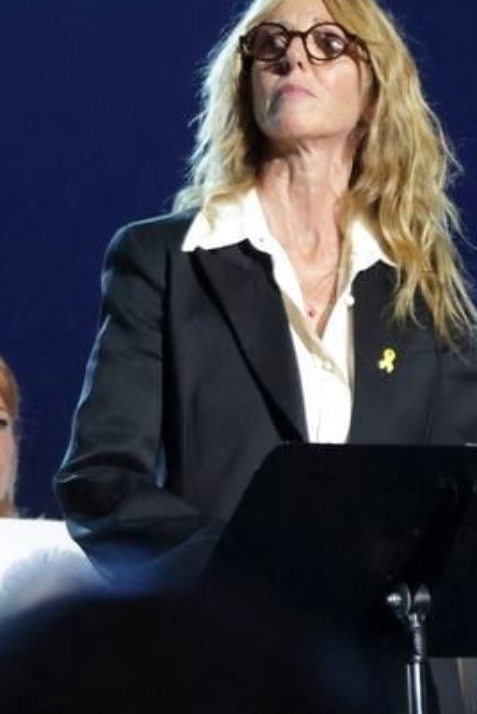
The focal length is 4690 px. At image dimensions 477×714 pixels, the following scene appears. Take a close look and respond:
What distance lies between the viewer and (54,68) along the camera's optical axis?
9.75 metres

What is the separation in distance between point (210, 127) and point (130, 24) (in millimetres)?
3811

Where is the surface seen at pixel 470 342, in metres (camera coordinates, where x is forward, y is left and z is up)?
(5.83, -0.29, 0.02)

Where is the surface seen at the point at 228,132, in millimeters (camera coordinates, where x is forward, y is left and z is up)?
(6012, 12, 287)

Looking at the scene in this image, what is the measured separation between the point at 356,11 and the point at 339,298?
37 centimetres

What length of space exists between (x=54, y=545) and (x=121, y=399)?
4.51 feet

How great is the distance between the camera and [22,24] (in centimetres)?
976

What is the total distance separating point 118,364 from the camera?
5.55 meters

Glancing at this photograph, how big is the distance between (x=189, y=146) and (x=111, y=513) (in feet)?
15.3

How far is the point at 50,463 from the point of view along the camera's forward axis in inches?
367

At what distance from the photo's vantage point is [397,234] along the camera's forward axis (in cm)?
582

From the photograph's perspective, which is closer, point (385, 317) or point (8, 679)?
point (8, 679)

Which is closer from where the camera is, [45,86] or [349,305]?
[349,305]

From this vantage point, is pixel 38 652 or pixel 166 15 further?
pixel 166 15

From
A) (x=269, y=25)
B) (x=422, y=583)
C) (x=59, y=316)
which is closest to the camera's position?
(x=422, y=583)

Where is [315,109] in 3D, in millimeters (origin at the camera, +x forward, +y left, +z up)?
(5738, -95, 302)

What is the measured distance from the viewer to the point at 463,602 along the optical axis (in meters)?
5.00

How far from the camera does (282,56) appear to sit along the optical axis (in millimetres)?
5776

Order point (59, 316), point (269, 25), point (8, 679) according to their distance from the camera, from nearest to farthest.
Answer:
point (8, 679), point (269, 25), point (59, 316)

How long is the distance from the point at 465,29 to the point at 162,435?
4.68 meters

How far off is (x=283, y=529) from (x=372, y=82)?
1336mm

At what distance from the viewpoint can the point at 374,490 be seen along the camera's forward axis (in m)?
4.72

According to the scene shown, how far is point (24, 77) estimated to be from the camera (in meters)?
9.71
